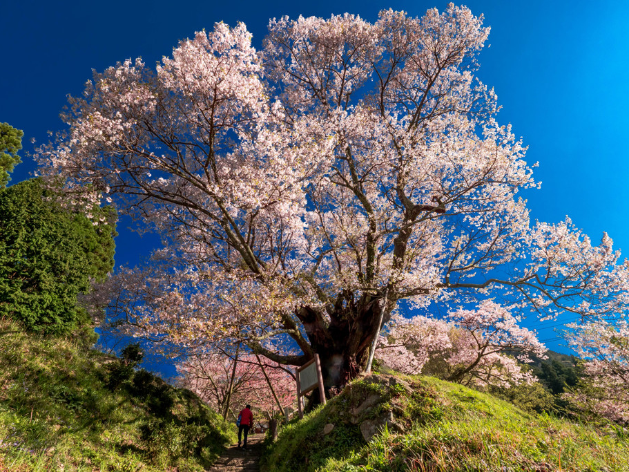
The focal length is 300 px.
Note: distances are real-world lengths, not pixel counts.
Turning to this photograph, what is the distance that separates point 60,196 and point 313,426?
966cm

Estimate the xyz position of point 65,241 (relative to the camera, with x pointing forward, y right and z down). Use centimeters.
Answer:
(1231, -1059, 23)

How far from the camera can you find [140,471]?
268 inches

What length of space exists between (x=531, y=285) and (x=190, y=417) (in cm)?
1425

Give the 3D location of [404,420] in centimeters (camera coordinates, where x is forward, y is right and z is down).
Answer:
(509, 150, 307)

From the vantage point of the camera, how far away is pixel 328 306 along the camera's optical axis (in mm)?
11732

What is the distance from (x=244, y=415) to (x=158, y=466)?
5.86 m

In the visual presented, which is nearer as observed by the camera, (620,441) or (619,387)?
(620,441)

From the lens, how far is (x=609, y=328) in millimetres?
12573

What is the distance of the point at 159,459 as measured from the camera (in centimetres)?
784

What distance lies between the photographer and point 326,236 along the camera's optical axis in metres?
12.3

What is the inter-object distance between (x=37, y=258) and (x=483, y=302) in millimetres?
21390

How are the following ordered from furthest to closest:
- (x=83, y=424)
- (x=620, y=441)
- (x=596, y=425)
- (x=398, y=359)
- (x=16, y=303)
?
(x=398, y=359) > (x=16, y=303) > (x=83, y=424) > (x=596, y=425) > (x=620, y=441)

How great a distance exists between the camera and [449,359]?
911 inches

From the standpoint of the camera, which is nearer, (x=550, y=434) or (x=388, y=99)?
(x=550, y=434)

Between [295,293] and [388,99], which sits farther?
[388,99]

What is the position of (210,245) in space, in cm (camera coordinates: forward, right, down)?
(1217, -426, 40)

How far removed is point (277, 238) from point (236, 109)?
5.42 m

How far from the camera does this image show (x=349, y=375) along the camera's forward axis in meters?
10.3

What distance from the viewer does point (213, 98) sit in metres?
8.07

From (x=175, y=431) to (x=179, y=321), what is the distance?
4.23 meters

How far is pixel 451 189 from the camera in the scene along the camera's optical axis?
10.9 meters

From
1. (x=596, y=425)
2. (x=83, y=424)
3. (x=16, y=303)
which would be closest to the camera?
(x=596, y=425)
